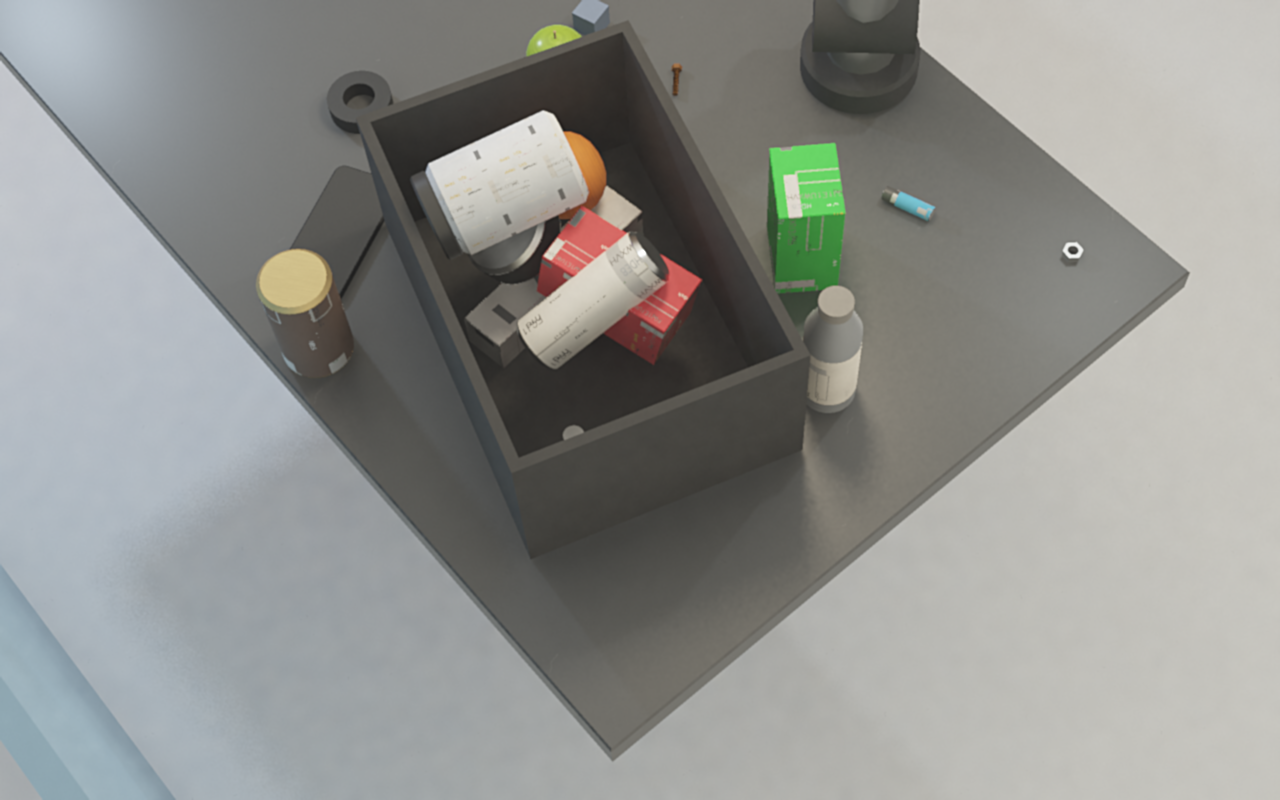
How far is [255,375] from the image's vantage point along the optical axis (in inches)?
102.40

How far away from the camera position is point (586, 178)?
1700mm

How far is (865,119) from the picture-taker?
1.848 metres

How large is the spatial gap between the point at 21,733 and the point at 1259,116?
7.129 ft

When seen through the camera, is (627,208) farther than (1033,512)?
No

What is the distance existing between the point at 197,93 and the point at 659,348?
0.588 m

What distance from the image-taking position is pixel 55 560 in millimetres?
2480

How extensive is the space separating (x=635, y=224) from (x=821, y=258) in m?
0.179

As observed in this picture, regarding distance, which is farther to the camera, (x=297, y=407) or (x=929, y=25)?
(x=929, y=25)

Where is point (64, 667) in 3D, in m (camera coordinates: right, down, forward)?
(-0.614, 0.285, 2.019)

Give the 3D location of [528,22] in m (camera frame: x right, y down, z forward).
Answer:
(-0.113, -0.383, 1.921)

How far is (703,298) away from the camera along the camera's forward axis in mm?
1754

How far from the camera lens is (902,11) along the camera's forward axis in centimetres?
175.0

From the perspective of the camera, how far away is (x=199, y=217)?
5.978 ft

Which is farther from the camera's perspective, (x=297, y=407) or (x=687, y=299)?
(x=297, y=407)

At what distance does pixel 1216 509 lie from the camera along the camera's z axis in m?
2.452

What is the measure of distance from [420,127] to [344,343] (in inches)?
8.12

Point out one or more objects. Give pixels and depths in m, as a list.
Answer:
- nut (1074, 248): 1.764 m
- box (805, 217): 1.648 m
